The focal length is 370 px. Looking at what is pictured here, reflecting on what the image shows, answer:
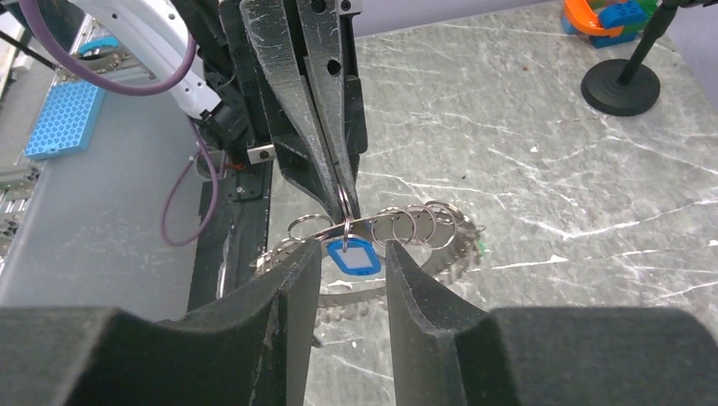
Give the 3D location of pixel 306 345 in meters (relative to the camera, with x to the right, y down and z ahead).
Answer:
(-0.018, 0.044, 0.113)

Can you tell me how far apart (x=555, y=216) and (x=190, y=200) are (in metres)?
0.595

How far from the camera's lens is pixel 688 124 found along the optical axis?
0.549m

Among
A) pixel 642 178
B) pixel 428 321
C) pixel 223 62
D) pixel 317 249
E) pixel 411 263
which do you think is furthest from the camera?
pixel 642 178

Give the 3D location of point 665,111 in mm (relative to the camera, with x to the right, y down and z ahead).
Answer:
(466, -140, 566)

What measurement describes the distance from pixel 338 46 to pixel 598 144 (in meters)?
0.523

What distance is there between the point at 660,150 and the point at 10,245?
1.116 meters

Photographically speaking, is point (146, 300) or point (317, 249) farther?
point (146, 300)

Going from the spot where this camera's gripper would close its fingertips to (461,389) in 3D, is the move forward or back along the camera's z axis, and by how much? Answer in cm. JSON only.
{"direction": "back", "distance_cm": 10.6}

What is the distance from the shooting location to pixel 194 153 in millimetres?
691

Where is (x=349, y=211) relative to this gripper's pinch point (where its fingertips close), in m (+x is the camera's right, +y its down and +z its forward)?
(-0.002, -0.014, 0.026)

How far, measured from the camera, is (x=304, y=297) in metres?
0.107

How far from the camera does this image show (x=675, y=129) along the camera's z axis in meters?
0.548

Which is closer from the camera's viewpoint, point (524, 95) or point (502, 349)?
point (502, 349)

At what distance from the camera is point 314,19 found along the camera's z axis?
0.191 m

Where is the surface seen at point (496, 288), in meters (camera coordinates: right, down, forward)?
(0.176, 0.117, 0.493)

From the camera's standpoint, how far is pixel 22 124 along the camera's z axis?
2152 millimetres

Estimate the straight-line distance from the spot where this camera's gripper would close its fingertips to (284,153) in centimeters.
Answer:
9.9

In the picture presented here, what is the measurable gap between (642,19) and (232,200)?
743 millimetres

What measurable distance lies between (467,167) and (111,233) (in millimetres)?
626

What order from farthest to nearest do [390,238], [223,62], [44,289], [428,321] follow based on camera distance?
[44,289] → [223,62] → [390,238] → [428,321]

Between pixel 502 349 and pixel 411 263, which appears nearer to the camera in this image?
pixel 502 349

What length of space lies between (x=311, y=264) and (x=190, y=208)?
1.945 ft

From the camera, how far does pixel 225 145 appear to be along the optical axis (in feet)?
1.921

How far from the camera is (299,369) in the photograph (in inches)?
3.95

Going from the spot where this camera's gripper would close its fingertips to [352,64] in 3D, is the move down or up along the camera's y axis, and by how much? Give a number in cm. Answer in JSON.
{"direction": "up", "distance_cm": 10.5}

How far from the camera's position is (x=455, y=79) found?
66.5 cm
